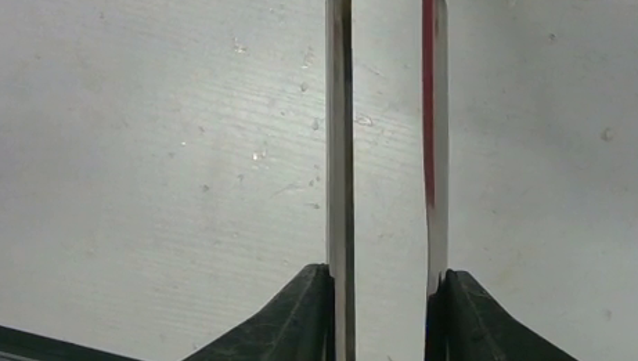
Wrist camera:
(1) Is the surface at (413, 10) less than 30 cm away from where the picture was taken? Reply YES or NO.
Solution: YES.
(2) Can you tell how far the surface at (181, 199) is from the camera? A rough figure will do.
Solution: 29 cm.
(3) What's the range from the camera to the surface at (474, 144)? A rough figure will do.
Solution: 25 cm.
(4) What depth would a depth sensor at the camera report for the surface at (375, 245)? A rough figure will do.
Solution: 28 cm.
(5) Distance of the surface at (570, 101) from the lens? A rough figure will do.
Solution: 23 cm.
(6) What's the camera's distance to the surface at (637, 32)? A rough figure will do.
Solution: 22 cm.
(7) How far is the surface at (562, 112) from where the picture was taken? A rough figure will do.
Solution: 24 cm.
